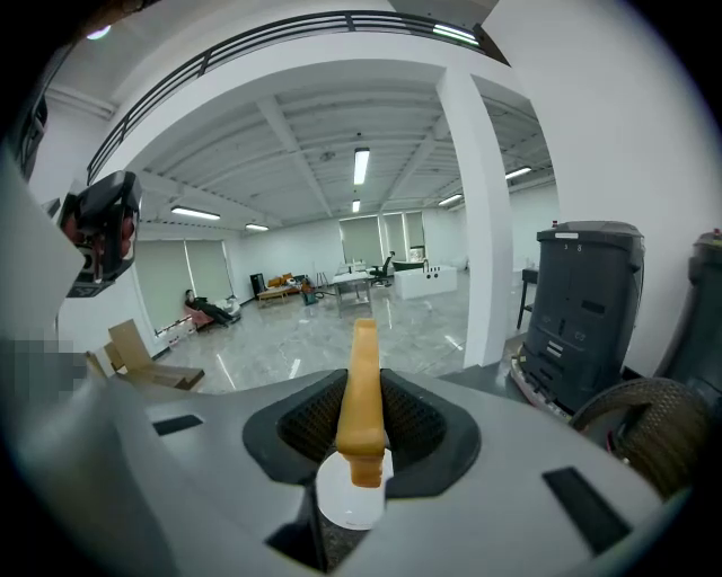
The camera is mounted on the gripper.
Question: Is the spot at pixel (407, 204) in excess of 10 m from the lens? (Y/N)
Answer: N

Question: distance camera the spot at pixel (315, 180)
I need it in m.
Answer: 2.875 m

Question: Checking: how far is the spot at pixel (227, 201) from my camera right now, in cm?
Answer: 278.1 cm

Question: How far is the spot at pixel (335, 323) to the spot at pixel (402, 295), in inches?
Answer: 68.7 in

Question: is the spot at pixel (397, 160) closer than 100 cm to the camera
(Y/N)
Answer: N

